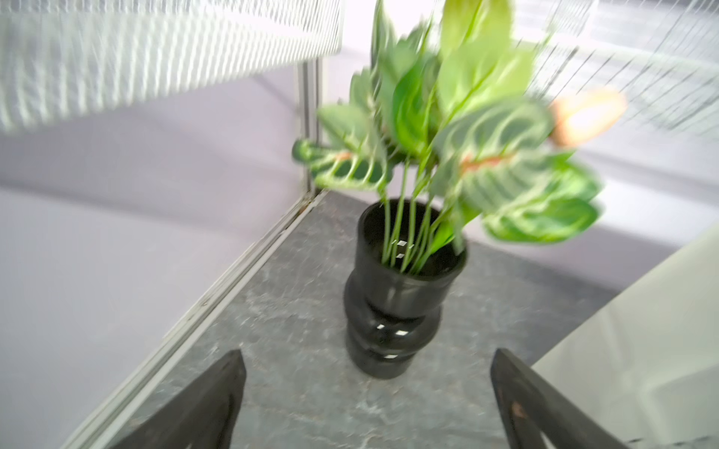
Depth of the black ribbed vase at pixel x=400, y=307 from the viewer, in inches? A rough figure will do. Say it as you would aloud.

eight inches

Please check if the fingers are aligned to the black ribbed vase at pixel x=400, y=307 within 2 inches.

no

